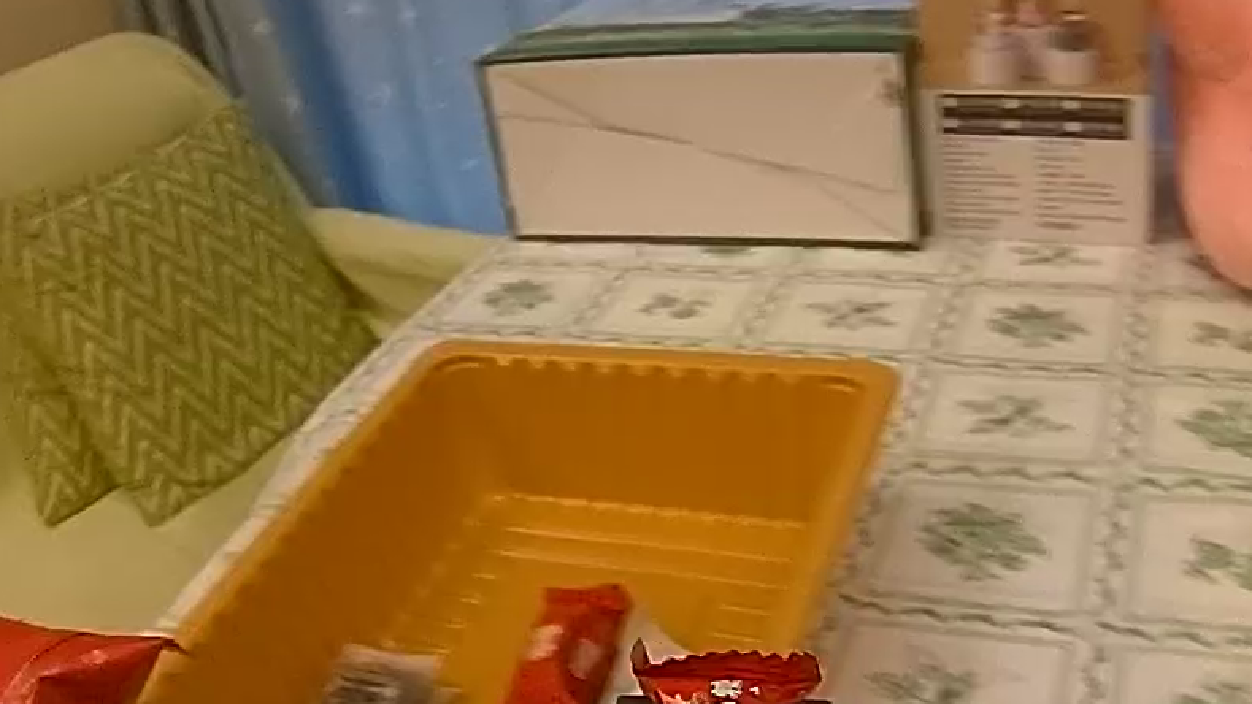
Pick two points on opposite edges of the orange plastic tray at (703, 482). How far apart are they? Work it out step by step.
Physical size ≈ 25.4 cm
Edge pixels: (204, 609), (883, 422)
Size in the image = √((883 - 204)² + (609 - 422)²) = 704 px
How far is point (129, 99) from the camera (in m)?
1.290
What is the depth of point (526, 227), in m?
0.763
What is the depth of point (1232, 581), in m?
0.421
